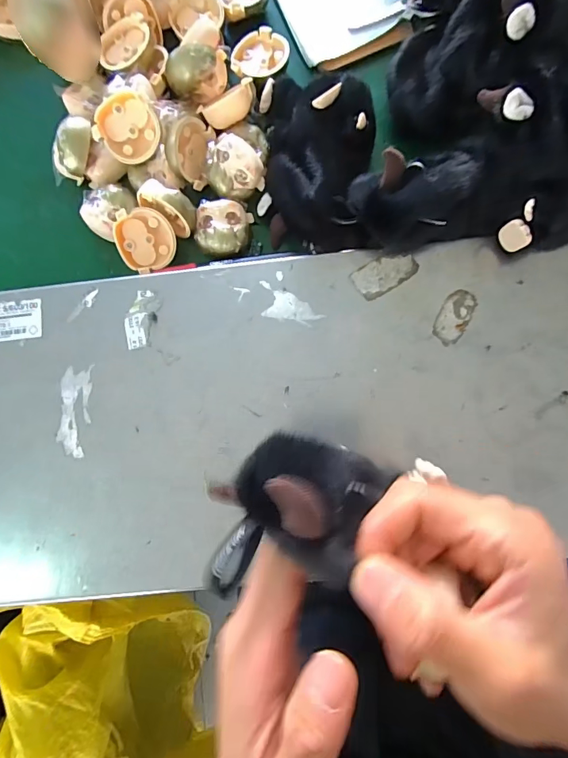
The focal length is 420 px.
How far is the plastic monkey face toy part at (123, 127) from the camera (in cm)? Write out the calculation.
Edges: (127, 89), (127, 165)
Actual size ≈ 6.1 cm
Apparent size = 165 − 89 = 76 px
Depth = focal length × actual size / apparent size = 420 × 6.1 / 76 = 33.7 cm
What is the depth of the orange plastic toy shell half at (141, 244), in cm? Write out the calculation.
Edges: (145, 207), (145, 273)
Actual size ≈ 5.6 cm
Apparent size = 273 − 207 = 66 px
Depth = focal length × actual size / apparent size = 420 × 5.6 / 66 = 35.6 cm
